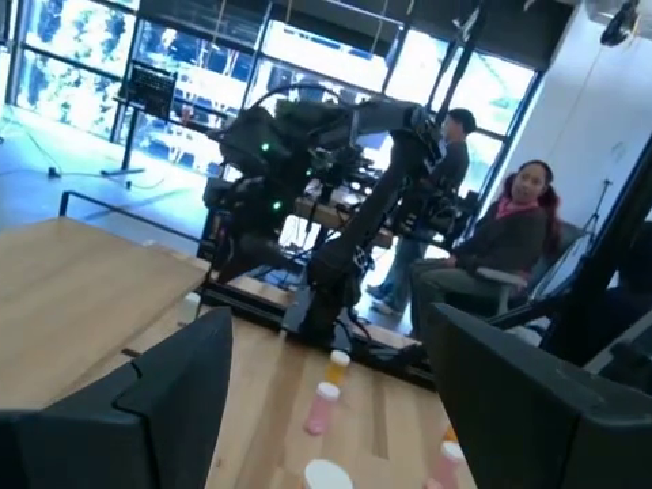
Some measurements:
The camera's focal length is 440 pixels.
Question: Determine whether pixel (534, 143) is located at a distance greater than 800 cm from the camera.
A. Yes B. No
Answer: B

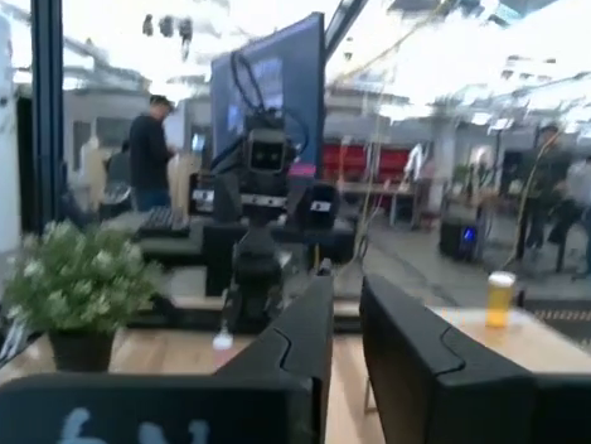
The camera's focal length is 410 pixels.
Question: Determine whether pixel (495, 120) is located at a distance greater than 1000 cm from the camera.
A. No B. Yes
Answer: A

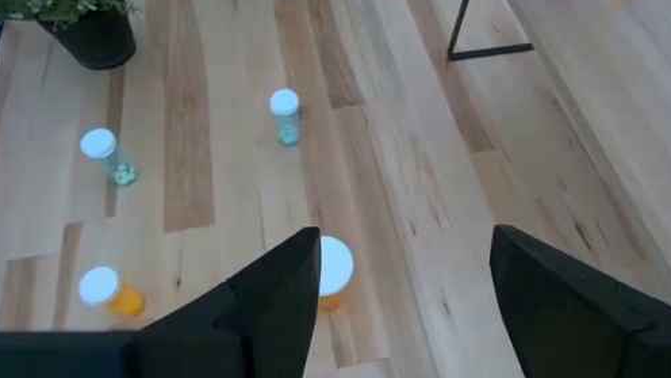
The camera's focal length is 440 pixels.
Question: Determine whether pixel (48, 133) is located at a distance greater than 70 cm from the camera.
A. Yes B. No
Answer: B

